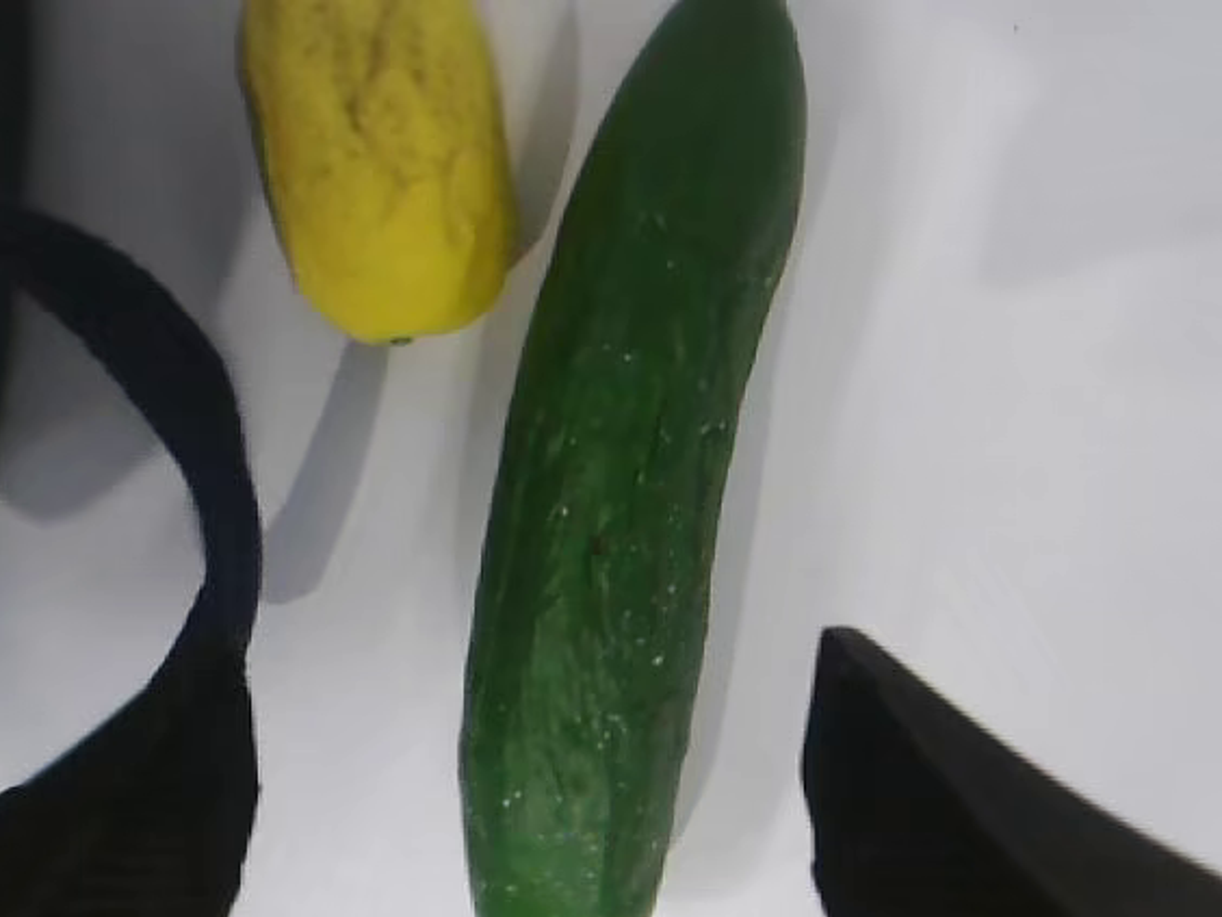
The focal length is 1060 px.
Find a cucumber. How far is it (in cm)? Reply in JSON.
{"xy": [627, 501], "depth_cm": 17.6}
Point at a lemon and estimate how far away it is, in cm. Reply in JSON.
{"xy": [380, 163], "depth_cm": 18.1}
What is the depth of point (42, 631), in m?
0.275
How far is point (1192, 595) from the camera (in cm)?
19.1
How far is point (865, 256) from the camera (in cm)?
20.1
